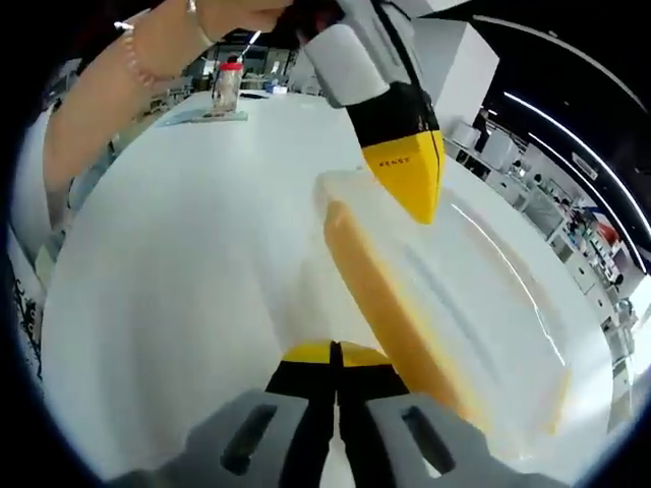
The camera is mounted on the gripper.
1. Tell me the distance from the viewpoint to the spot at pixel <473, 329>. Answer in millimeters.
172 mm
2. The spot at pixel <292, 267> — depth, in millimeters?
174 mm
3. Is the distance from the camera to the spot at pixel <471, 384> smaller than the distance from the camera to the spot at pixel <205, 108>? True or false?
True
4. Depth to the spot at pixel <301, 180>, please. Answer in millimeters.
282 mm
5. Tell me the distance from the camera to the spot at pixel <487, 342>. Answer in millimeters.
163 mm
